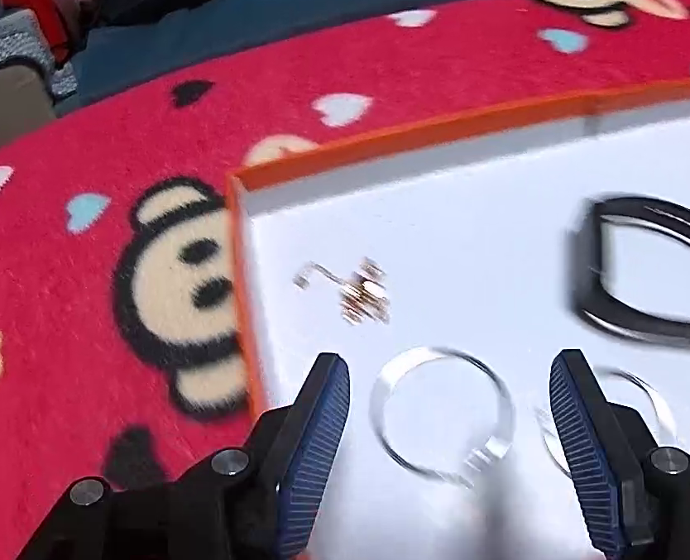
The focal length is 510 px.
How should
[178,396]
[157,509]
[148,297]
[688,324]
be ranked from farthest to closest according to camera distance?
1. [148,297]
2. [178,396]
3. [688,324]
4. [157,509]

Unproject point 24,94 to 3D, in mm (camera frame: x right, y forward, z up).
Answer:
(-731, 906, 370)

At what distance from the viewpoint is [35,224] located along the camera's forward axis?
27.6 cm

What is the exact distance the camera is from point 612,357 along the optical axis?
180 mm

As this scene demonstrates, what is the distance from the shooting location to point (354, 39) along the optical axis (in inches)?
12.74

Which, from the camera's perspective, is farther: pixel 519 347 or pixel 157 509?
pixel 519 347

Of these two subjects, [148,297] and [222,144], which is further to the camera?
[222,144]

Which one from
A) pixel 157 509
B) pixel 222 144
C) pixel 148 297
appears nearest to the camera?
pixel 157 509

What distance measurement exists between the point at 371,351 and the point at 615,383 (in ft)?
0.316

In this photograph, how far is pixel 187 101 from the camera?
0.312 m

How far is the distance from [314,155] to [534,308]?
11.5 centimetres

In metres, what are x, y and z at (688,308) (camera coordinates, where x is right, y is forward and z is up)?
(0.147, 0.184, -0.016)

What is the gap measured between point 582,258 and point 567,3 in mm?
256

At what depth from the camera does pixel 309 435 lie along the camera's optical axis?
3.75 inches

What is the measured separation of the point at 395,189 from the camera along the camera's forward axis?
0.777 ft

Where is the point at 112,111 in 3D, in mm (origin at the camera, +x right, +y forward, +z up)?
(-171, 324, 113)

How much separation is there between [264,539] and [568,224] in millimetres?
196

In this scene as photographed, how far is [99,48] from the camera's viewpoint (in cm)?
103.9

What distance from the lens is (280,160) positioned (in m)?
0.218

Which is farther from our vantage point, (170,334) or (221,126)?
(221,126)

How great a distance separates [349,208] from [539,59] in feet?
0.553

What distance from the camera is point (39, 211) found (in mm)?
282

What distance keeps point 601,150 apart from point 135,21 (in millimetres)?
1202
